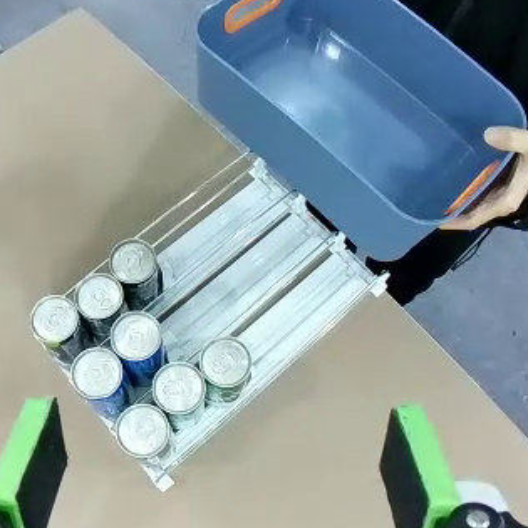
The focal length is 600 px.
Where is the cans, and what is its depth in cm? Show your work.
Pixel: (131, 364)
Endpoints: (123, 315), (155, 370)
Size in pixels = √((155 − 123)² + (370 − 315)²) = 64 px
Real size ≈ 6.5 cm
Depth = focal length × real size ÷ size in pixels = 600 × 6.5 ÷ 64 = 60.9 cm
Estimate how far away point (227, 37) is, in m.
0.568
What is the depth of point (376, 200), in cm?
46.7
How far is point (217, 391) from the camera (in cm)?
60.2
